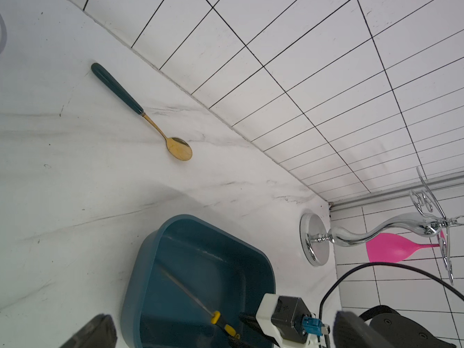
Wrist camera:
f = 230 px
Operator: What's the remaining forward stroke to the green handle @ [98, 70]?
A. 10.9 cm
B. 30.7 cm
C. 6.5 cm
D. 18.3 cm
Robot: B
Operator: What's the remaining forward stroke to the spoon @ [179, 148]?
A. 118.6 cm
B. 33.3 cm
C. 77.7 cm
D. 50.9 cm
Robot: B
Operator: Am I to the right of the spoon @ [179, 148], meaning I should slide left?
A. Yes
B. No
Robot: A
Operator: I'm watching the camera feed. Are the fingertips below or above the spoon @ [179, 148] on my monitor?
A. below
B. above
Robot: A
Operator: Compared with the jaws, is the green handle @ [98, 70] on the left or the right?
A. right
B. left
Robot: B
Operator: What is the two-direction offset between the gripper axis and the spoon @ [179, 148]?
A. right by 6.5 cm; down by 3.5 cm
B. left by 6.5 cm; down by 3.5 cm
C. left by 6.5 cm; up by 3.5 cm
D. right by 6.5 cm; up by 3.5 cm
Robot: B
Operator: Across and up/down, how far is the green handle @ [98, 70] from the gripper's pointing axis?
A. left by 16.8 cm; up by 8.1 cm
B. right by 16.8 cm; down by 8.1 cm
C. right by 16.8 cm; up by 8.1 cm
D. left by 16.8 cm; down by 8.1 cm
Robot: A
